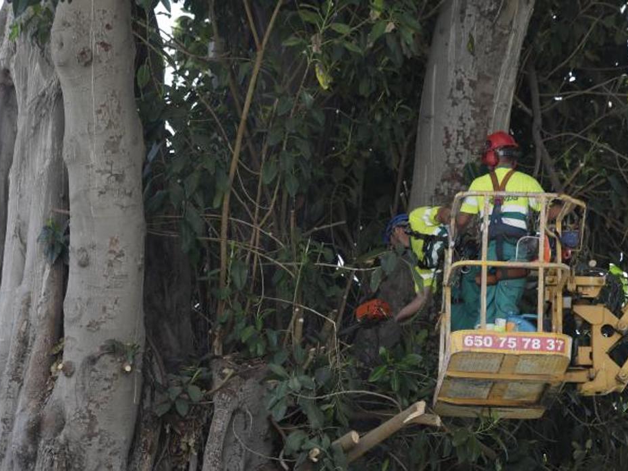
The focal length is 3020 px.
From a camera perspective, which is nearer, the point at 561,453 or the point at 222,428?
the point at 222,428

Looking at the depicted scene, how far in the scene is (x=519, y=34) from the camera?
1658 cm

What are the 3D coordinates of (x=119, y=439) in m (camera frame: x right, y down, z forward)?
(-0.97, 1.02, 15.03)

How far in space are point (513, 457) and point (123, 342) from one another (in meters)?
2.96

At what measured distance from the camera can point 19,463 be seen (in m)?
15.1

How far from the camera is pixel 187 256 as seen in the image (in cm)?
1634

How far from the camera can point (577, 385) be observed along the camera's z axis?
1560 centimetres

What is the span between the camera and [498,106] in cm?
1649

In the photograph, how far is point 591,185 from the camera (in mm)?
17877

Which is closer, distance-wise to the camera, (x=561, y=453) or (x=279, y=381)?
(x=279, y=381)

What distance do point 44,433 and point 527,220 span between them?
8.57ft

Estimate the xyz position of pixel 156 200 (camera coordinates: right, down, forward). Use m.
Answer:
(-0.83, -0.19, 15.94)

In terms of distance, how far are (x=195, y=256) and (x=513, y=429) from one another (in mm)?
2255

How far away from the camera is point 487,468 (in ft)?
54.8

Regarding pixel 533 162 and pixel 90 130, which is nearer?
pixel 90 130

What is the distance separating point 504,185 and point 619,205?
3.07 meters

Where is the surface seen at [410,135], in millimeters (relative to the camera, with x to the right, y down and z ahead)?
(563, -584, 17619)

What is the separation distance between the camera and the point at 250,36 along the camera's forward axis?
1724 cm

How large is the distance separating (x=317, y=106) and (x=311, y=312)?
1.14m

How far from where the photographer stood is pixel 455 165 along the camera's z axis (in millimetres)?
16350

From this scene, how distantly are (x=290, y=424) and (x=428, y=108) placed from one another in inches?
77.8
